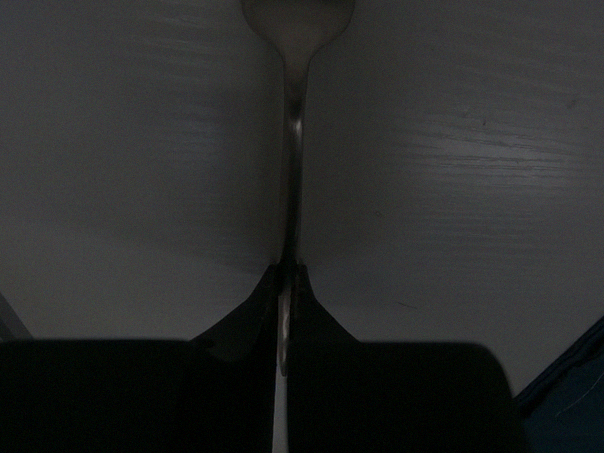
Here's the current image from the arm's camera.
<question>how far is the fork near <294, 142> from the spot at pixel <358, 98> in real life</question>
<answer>around 0.8 in</answer>
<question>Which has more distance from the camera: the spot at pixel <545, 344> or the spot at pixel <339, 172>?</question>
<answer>the spot at pixel <545, 344></answer>
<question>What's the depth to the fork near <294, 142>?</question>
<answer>around 4.1 in</answer>
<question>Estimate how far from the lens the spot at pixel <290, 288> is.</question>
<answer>around 4.6 in</answer>
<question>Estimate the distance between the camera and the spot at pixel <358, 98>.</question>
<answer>around 3.9 in</answer>
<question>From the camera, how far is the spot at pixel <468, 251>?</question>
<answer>around 5.6 in</answer>
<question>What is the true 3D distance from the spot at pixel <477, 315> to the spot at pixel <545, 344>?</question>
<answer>around 2.1 in</answer>
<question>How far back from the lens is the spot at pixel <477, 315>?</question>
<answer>around 6.7 in</answer>
